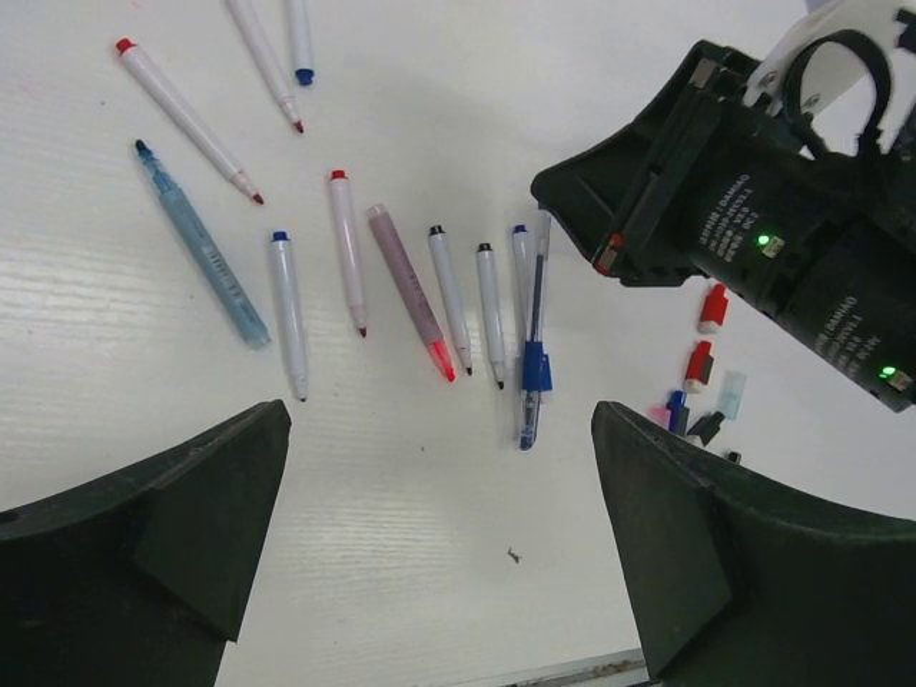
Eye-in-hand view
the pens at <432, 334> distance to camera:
32 cm
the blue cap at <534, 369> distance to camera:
34 cm
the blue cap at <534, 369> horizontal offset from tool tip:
right: 5 cm
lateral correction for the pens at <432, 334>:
left: 1 cm
